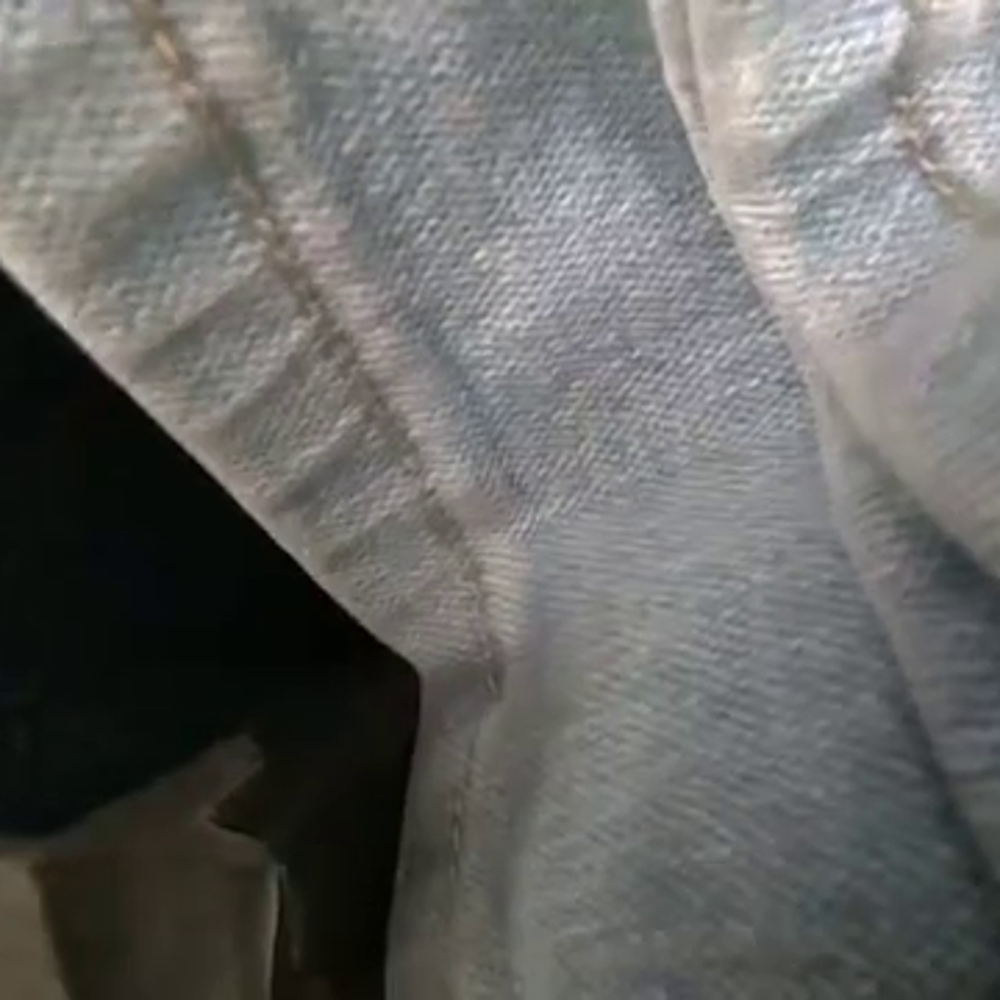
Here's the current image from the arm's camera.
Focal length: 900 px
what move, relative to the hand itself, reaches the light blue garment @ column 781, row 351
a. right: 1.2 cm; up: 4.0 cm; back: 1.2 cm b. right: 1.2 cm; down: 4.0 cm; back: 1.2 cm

a

